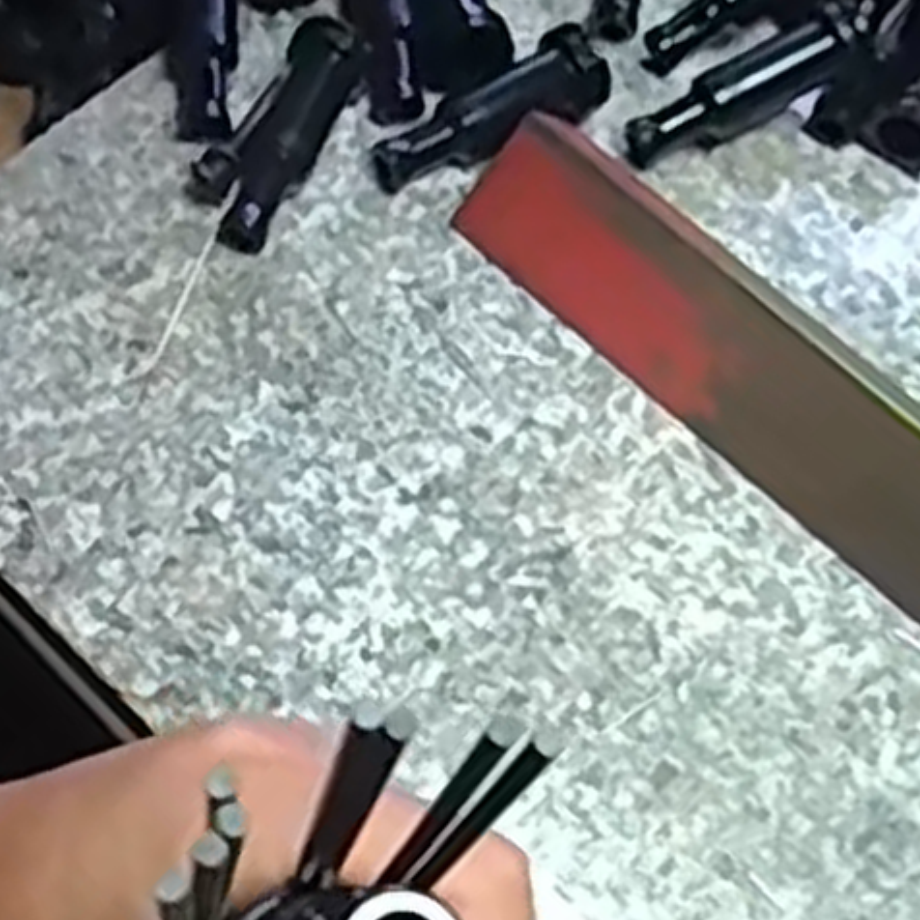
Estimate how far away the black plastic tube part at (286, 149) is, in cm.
40.5
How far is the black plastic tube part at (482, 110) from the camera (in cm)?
40.6
